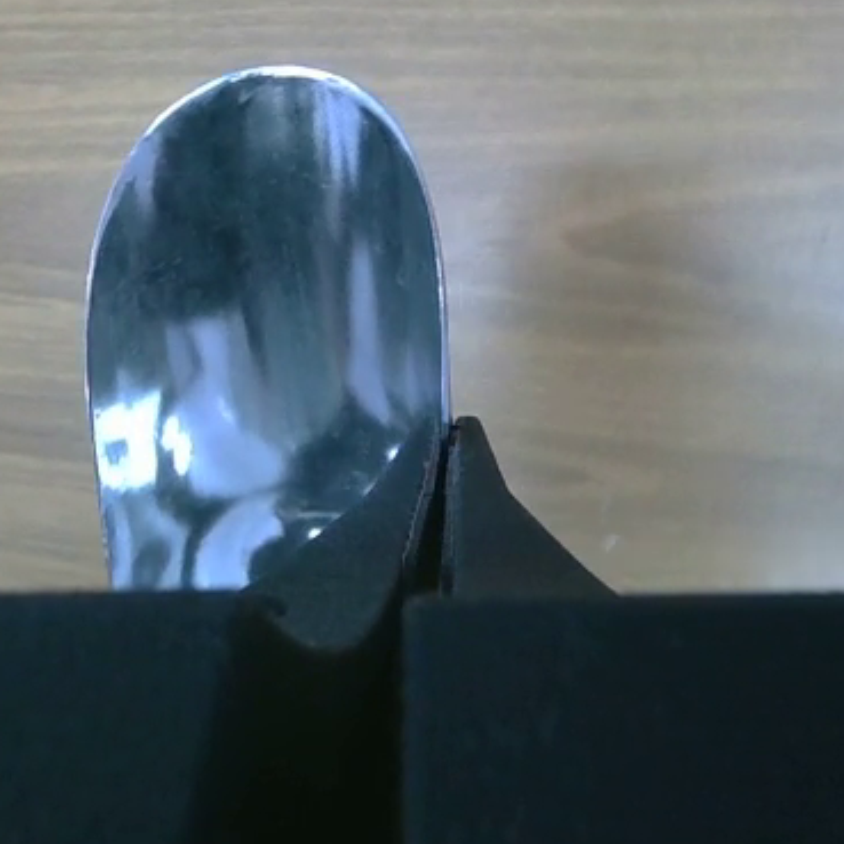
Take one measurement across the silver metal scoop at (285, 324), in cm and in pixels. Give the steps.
True span ≈ 5.4 cm
Edge pixels: (88, 339), (444, 313)
Span in pixels = √((444 − 88)² + (339 − 313)²) = 357 px
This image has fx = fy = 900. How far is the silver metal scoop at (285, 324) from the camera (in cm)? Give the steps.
Depth = focal length × true span / span in pixels = 900 × 5.4 / 357 = 13.6 cm
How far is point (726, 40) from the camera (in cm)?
25.8
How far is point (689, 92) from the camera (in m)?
0.261
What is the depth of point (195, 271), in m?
0.137
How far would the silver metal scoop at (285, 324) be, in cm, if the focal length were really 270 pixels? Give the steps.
Depth = focal length × true span / span in pixels = 270 × 5.4 / 357 = 4.1 cm
